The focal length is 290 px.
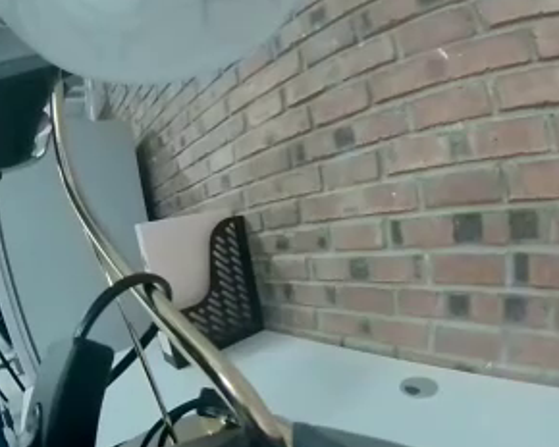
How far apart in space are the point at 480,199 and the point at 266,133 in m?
0.437

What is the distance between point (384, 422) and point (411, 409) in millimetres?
46

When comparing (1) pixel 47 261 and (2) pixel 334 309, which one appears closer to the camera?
(2) pixel 334 309

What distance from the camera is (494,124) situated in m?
0.337

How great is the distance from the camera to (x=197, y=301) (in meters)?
0.624

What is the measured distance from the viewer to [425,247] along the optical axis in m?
0.425

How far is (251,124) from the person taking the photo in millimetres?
669

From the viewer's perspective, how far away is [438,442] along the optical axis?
0.251m

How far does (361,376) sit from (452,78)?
47.7 cm

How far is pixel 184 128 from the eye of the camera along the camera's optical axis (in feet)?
2.910

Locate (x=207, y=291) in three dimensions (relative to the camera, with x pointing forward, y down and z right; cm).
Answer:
(64.1, 15.3, -16.6)

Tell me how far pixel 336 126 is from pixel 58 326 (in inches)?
37.20

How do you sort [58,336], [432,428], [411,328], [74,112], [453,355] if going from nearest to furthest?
[432,428] < [453,355] < [411,328] < [58,336] < [74,112]

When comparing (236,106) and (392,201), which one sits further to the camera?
(236,106)

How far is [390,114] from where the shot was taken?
1.451 ft

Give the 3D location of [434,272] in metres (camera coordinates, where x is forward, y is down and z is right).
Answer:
(0.416, 0.069, 0.241)

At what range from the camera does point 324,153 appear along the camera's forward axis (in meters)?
0.540

